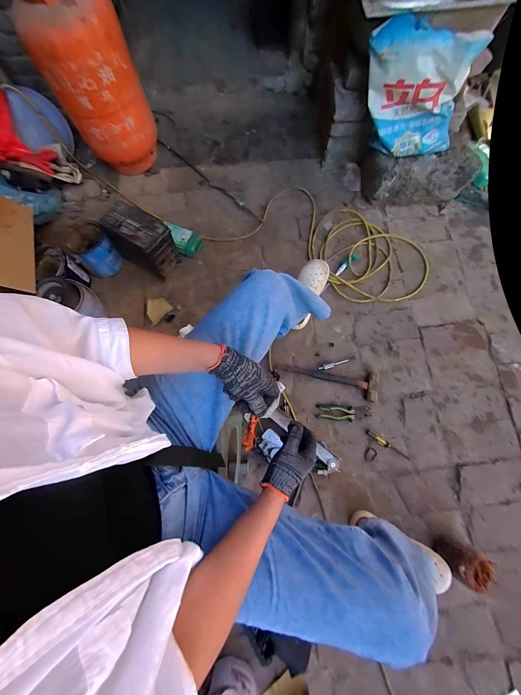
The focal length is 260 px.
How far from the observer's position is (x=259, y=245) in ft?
3.658

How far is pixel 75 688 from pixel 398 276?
1216mm

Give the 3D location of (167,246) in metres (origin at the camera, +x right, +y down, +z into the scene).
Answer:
(-0.347, -0.371, 0.943)

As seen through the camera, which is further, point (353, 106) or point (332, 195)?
point (332, 195)

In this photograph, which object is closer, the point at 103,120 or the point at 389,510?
the point at 389,510

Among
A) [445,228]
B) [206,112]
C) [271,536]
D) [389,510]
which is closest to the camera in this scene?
[271,536]

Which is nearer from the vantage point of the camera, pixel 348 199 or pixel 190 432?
pixel 190 432

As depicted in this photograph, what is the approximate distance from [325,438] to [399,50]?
1199mm

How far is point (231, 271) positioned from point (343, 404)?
685mm

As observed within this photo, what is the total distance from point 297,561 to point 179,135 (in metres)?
1.626

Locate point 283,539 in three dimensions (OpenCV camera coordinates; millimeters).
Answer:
(37, 323, 429)

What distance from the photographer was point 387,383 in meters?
0.946

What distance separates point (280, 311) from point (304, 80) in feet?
4.324

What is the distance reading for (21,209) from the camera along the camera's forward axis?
2.909ft

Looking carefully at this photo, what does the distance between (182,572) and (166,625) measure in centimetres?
5.1

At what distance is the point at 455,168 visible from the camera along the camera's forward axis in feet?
3.232

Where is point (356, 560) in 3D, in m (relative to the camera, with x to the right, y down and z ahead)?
(0.153, 0.344, 0.418)

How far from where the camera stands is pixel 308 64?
113.0 centimetres

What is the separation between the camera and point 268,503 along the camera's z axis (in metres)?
0.404

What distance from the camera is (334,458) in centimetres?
84.9

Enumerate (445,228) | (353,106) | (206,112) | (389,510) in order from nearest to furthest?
(389,510)
(353,106)
(445,228)
(206,112)

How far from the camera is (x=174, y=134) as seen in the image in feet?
3.985

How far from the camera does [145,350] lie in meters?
0.370
